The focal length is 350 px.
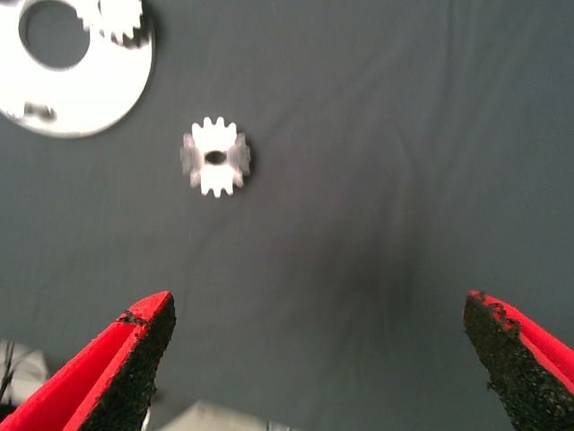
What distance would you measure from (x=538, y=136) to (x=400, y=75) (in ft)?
0.43

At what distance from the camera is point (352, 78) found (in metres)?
0.27

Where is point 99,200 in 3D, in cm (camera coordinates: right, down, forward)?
(-15.9, -0.9, 28.1)

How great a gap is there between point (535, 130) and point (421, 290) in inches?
6.59

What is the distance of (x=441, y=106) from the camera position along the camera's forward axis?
280 mm

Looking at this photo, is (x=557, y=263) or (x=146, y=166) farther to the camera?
(x=557, y=263)

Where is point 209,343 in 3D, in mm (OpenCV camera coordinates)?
(-76, 121, 314)

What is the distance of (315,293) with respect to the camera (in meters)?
0.31

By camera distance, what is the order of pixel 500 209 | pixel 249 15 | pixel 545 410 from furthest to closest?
pixel 500 209, pixel 249 15, pixel 545 410

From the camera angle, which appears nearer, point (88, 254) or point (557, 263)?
point (88, 254)

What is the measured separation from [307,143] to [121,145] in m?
0.15

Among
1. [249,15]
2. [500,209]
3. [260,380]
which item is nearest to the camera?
[249,15]

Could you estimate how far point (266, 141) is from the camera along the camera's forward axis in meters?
0.28

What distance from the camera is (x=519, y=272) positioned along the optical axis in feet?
1.03

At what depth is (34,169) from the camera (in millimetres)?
273

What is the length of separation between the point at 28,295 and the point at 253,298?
0.643 ft

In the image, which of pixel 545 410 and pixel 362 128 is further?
pixel 362 128

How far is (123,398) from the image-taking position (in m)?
0.07

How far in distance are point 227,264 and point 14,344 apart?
208 millimetres

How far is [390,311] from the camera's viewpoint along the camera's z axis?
1.035 feet

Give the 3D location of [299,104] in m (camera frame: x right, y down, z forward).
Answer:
(0.005, -0.085, 0.273)

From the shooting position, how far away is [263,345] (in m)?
0.32

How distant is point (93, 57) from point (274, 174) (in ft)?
0.52
